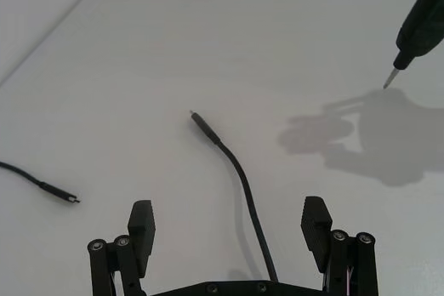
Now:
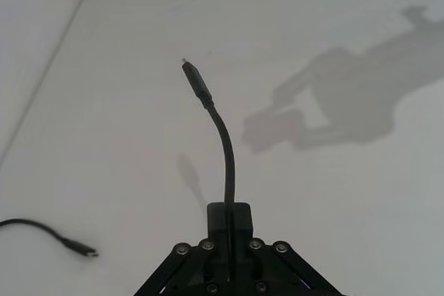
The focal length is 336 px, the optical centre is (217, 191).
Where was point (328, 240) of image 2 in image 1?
hidden
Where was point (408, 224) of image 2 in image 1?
out of view
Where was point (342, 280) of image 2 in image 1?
out of view
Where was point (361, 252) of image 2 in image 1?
out of view
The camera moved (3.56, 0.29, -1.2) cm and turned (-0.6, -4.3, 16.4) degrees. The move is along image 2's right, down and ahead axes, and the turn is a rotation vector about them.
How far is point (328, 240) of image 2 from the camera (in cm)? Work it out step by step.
Match in image 1: hidden, so can't triangulate
Estimated depth: about 21.9 cm
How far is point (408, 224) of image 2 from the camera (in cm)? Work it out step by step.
Match in image 1: out of view, so can't triangulate
Estimated depth: about 20.7 cm
